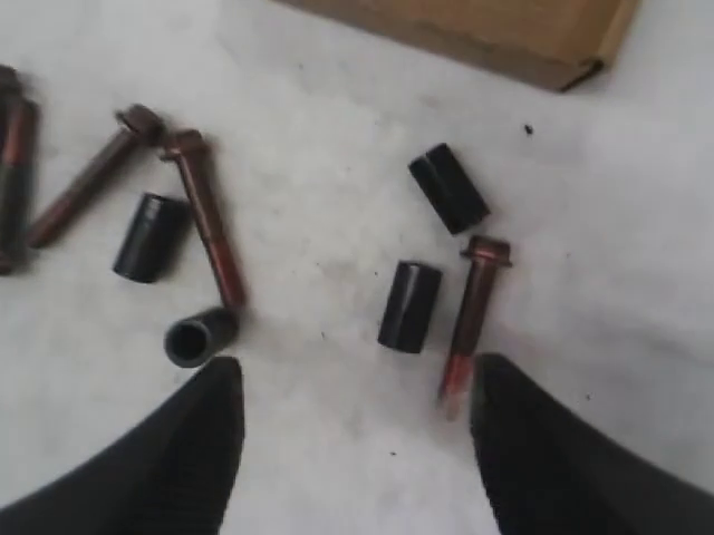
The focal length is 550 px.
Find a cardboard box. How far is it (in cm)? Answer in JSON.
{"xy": [533, 55], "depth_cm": 19.2}
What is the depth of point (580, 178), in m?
0.223
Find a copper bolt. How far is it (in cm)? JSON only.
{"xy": [186, 149], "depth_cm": 22.0}
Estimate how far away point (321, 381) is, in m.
0.227
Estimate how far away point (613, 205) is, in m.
0.223
